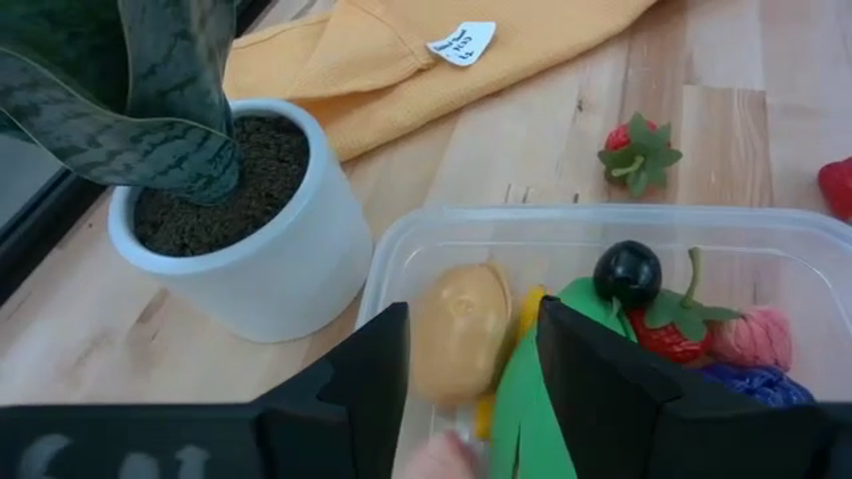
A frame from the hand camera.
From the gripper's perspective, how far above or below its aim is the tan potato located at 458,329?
Looks like 30 millimeters down.
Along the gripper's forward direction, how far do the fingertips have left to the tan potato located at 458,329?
Looks like 46 millimeters.
